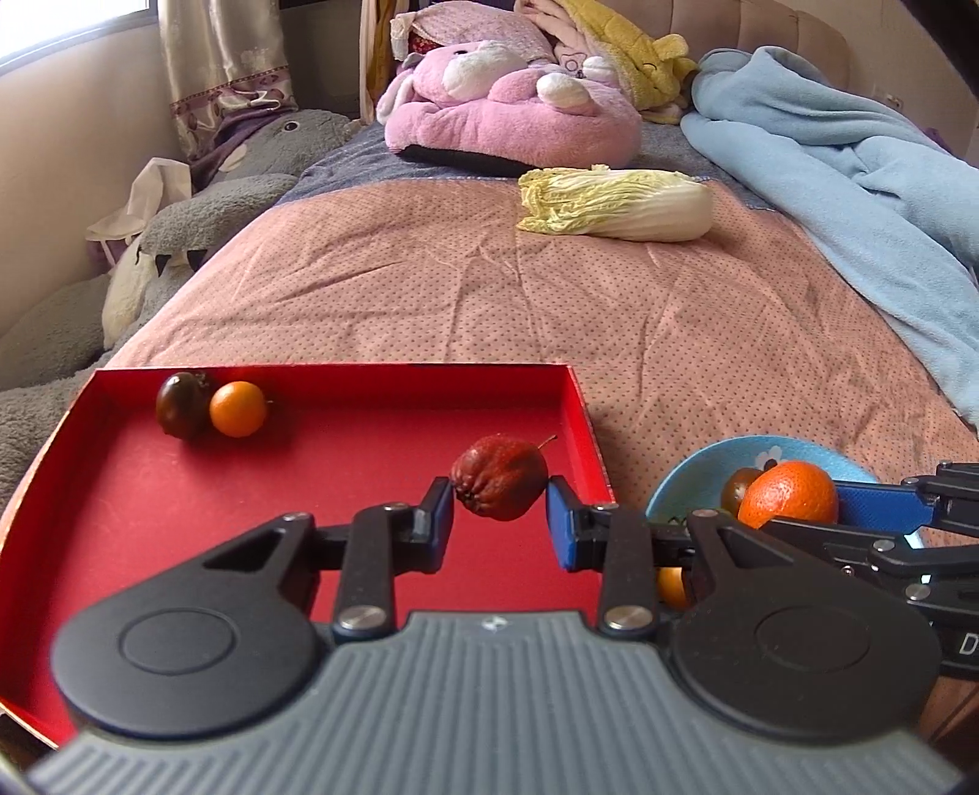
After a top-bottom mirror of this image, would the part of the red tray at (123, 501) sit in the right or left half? Left
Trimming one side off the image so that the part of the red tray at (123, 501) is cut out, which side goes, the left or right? Left
